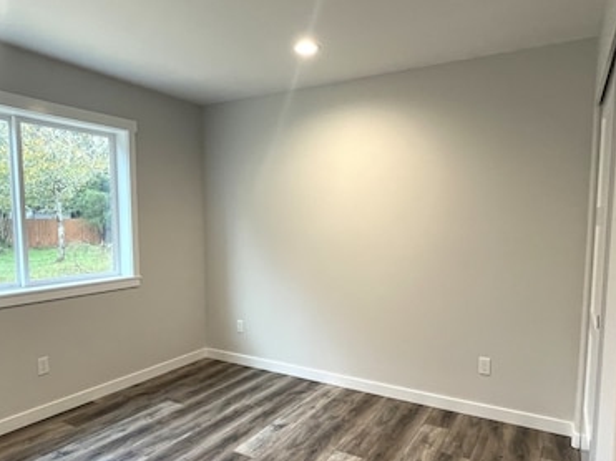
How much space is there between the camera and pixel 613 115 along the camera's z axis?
1.82 metres

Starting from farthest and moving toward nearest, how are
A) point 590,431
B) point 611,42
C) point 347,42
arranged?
point 347,42 → point 590,431 → point 611,42

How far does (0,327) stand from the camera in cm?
281

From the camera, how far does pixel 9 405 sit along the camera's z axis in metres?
2.83

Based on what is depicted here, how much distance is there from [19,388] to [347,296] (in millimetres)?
2389

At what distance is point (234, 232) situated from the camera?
4.15 metres

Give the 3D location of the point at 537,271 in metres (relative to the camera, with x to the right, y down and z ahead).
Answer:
(1.49, 0.27, 2.80)

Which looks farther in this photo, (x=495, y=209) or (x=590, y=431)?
(x=495, y=209)

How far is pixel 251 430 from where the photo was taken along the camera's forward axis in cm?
283

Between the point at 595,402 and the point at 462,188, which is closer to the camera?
the point at 595,402

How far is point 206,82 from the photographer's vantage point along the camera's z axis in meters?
3.55

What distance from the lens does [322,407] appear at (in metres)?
3.17

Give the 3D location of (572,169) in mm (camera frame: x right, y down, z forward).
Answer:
(1619, -360, 2677)

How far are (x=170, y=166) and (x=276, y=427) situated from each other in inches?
95.4

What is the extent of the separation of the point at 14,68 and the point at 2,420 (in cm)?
226

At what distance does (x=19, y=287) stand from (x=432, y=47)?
3.16 meters

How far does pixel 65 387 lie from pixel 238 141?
7.97ft

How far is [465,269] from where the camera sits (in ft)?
9.93

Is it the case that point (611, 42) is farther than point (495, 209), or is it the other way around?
point (495, 209)

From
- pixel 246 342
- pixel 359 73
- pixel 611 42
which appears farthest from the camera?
pixel 246 342

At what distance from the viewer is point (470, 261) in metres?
3.01

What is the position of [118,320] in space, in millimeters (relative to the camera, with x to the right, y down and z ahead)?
(-1532, 748, 3547)

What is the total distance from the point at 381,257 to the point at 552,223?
1184 mm
